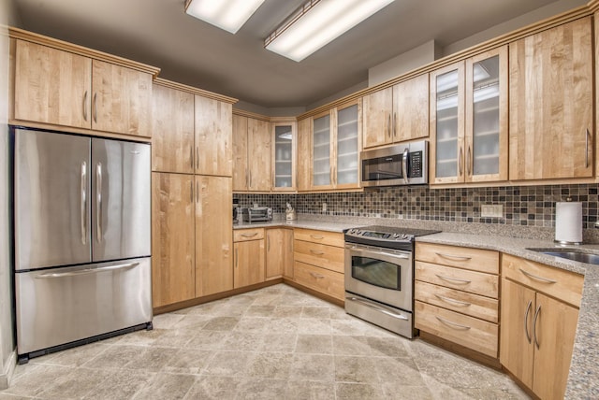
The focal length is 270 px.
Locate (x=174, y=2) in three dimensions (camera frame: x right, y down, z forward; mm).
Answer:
(-956, -1515, 2059)

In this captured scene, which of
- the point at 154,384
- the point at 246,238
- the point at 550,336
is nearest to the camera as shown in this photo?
the point at 550,336

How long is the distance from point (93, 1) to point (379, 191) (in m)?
3.18

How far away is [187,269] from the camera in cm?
295

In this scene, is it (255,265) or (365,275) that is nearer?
(365,275)

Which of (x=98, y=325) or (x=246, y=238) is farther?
(x=246, y=238)

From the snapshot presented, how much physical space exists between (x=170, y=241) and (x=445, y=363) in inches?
106

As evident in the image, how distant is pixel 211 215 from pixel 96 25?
6.61 ft

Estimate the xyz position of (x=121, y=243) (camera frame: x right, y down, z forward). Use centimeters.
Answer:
(-156, 38, 235)

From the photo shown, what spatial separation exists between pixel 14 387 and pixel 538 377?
10.4ft

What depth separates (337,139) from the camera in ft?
11.2

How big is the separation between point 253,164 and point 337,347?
2589 millimetres

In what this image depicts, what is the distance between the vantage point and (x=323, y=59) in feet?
9.46

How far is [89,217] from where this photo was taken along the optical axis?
2.20 meters

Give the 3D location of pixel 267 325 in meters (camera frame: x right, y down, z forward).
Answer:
(-0.31, 1.21, 2.58)

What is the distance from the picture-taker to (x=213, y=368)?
1.93m

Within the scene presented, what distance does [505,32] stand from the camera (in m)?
2.32

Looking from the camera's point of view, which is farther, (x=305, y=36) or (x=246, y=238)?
(x=246, y=238)

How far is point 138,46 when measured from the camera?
265cm

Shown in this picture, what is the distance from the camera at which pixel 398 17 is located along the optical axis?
221 centimetres

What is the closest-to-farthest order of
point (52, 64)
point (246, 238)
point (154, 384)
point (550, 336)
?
1. point (550, 336)
2. point (154, 384)
3. point (52, 64)
4. point (246, 238)

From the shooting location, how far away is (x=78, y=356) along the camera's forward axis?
2.07m

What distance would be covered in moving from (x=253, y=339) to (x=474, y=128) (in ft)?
8.50
